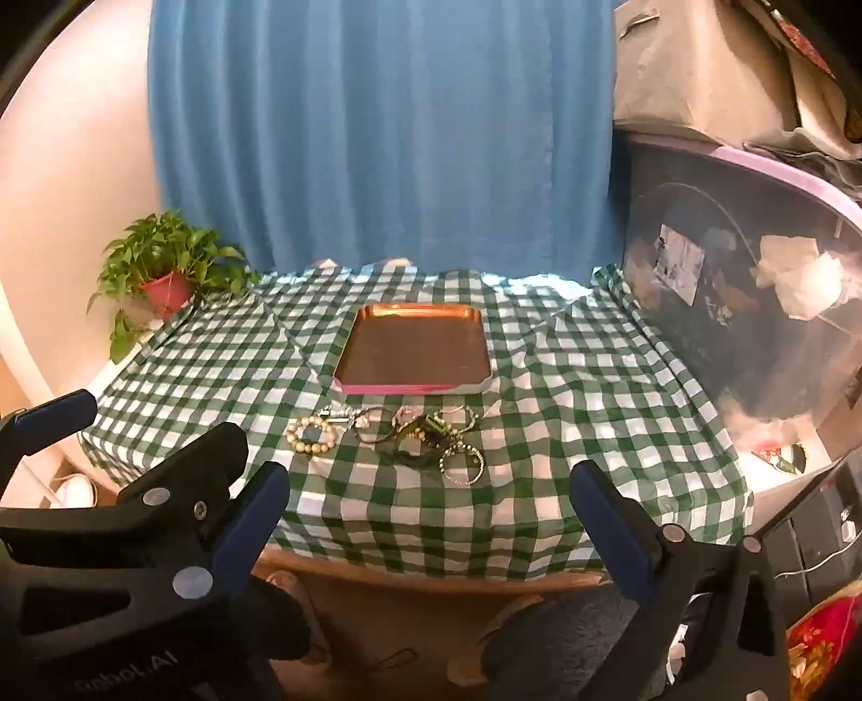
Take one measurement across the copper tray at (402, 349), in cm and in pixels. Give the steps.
Actual size: about 25.5 cm
Edge pixels: (343, 348), (486, 348)
Size in pixels = 486 - 343 = 143 px
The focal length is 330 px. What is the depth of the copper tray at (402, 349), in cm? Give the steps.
Distance from the camera = focal length * actual size / size in pixels = 330 * 25.5 / 143 = 58.8 cm
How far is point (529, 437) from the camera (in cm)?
41.6
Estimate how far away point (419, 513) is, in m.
0.344
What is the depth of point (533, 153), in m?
0.574
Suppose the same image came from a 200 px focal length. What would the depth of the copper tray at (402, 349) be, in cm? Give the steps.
Distance from the camera = focal length * actual size / size in pixels = 200 * 25.5 / 143 = 35.7 cm
